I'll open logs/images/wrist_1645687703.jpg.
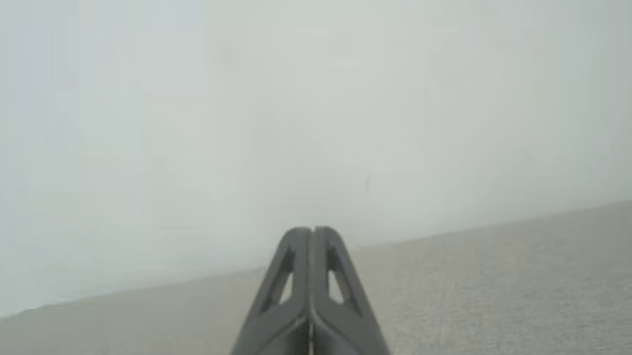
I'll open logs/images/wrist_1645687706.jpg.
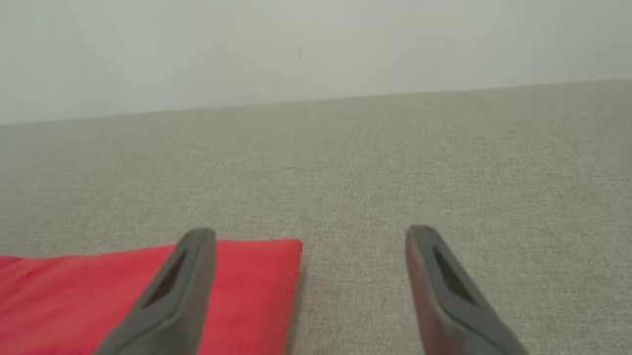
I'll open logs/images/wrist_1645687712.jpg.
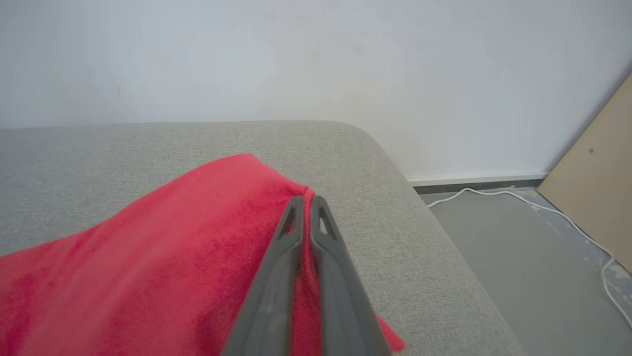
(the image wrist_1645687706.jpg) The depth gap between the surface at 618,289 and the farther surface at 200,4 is 0.349 metres.
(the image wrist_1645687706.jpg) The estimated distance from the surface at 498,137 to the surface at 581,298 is 0.141 metres.
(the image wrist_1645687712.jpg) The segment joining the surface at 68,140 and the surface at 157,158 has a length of 0.087 metres.
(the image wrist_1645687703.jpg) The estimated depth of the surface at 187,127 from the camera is 0.610 metres.
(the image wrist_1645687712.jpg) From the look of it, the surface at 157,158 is 0.214 metres from the camera.
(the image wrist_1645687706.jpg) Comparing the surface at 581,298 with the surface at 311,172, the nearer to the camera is the surface at 581,298.
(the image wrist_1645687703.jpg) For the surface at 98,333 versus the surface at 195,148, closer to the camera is the surface at 98,333.
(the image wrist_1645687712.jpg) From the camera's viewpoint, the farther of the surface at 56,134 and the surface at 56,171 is the surface at 56,134.
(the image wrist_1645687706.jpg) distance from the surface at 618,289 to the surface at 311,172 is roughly 0.178 metres
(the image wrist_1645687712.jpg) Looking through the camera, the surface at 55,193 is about 0.172 metres away.
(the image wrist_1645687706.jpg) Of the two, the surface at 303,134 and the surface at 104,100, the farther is the surface at 104,100.
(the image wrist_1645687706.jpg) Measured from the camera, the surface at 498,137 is 0.317 metres away.
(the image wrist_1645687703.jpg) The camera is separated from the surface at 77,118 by 0.651 metres.
